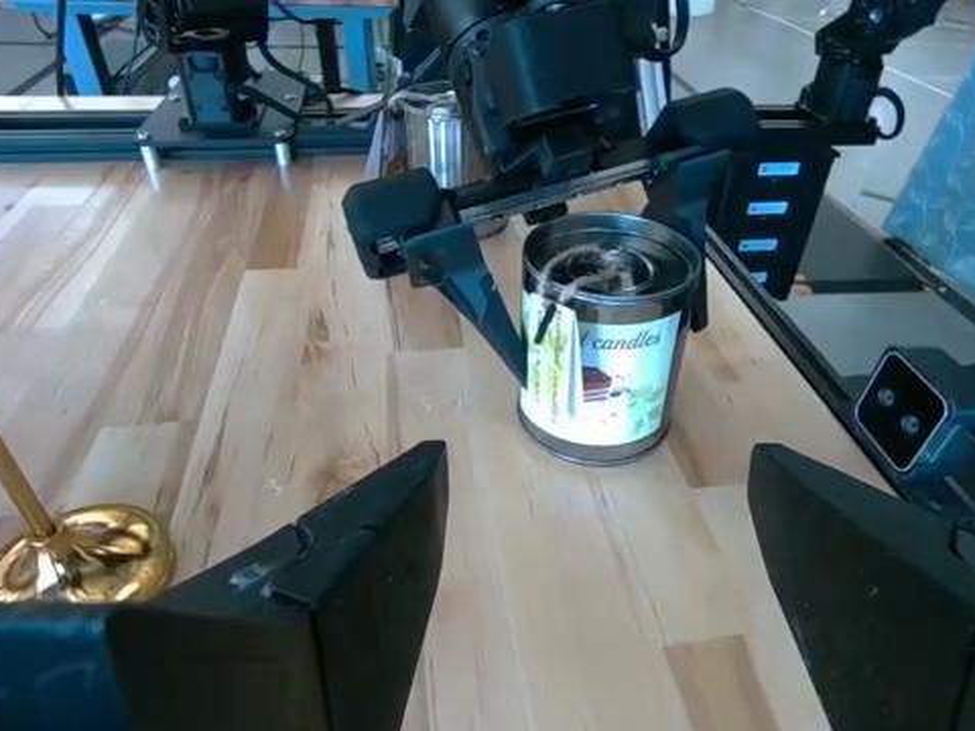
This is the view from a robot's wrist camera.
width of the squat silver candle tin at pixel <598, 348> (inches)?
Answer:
2.7
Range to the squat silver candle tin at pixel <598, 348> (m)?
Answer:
0.269
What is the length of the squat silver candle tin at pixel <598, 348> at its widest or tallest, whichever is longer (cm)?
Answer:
11.3
